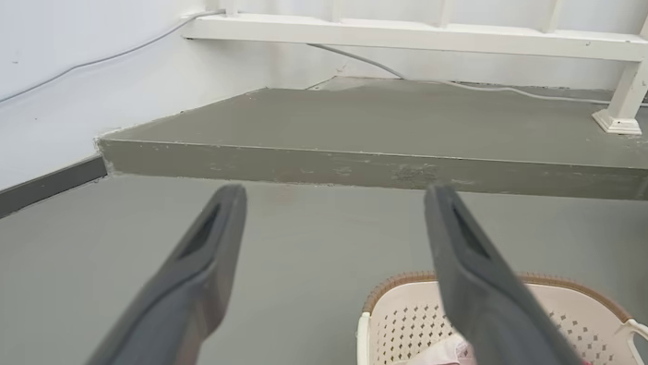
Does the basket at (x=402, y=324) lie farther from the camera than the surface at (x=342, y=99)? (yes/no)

no

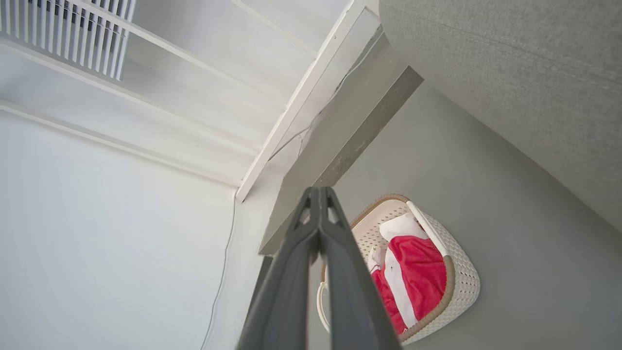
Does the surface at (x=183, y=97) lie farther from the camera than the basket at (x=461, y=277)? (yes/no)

yes

